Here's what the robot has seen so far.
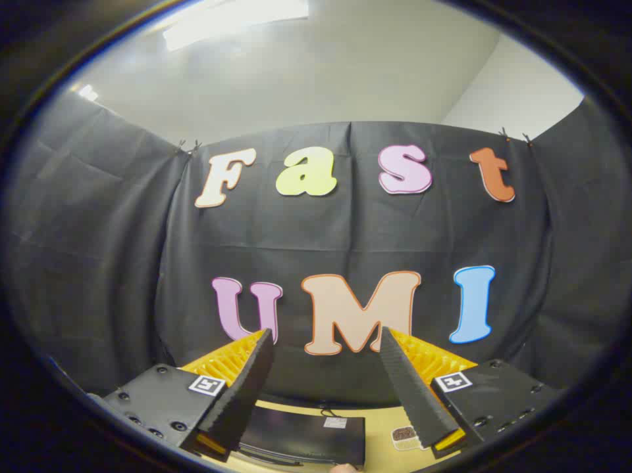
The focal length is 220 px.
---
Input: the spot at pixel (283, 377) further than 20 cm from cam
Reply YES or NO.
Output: YES
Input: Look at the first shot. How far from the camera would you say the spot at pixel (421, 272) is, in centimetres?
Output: 57.6
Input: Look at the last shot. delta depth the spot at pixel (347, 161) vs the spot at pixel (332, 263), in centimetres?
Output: 12.3
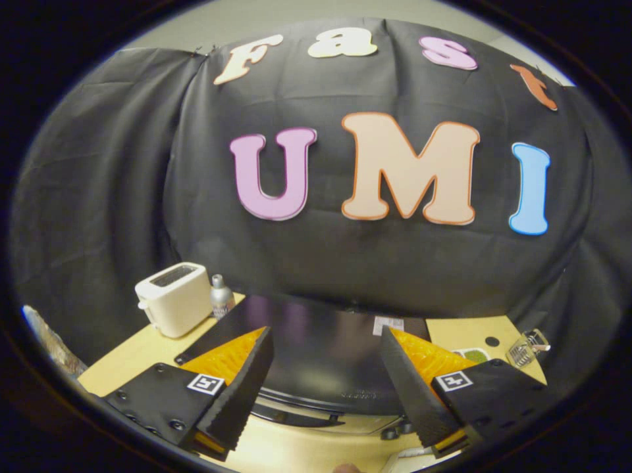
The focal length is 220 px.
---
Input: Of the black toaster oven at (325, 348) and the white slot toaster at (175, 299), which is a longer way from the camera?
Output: white slot toaster
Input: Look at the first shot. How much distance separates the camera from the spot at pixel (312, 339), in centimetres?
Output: 58.4
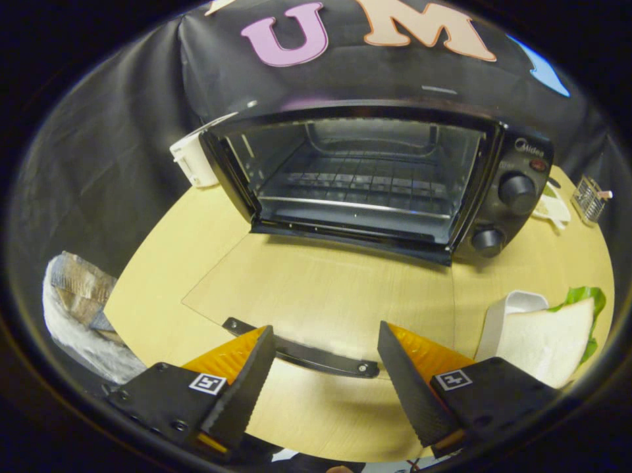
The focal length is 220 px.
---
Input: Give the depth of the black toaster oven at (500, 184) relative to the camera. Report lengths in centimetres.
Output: 11.3
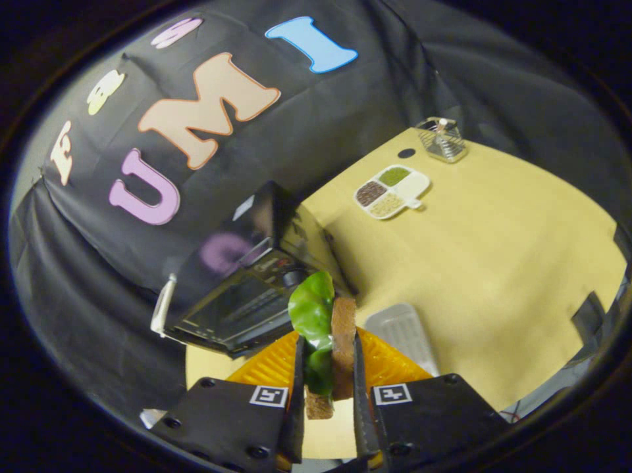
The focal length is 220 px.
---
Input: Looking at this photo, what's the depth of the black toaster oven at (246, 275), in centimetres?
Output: 22.9
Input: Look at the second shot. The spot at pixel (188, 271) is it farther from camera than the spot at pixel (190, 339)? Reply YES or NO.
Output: YES
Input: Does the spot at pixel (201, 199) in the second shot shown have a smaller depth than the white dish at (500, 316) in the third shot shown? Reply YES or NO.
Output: NO
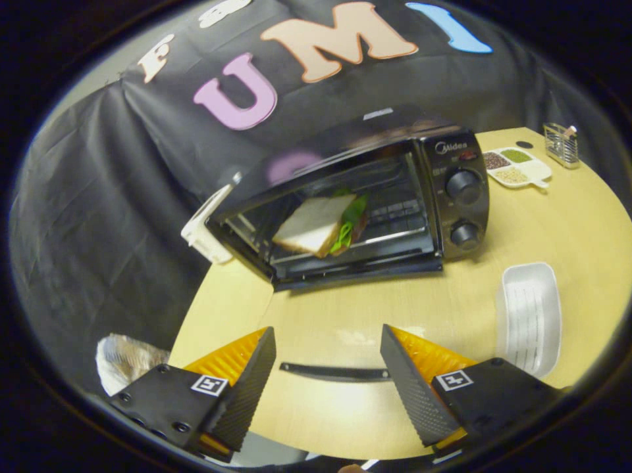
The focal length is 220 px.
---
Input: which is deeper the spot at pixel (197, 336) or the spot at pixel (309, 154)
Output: spot at pixel (197, 336)
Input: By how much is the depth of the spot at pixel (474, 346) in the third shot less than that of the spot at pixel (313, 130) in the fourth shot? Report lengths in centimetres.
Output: 39.2
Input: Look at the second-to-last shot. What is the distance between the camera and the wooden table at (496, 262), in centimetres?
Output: 22.5
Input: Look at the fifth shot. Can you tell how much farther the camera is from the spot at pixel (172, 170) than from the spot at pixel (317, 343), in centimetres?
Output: 48.9
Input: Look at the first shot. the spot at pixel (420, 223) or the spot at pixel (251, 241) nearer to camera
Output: spot at pixel (420, 223)
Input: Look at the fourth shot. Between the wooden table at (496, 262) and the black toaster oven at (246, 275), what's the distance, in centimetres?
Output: 33.2
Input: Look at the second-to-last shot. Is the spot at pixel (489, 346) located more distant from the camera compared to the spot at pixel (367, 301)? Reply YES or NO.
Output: NO
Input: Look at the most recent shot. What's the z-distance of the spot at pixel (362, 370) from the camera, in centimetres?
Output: 19.8
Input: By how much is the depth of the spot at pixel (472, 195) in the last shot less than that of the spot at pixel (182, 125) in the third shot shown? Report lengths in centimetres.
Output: 44.4
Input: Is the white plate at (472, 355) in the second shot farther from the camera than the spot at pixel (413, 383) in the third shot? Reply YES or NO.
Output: YES
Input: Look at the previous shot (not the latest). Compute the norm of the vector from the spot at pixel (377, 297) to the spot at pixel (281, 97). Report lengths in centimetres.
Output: 59.2
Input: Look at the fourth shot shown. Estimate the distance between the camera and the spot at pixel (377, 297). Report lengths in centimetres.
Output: 31.0
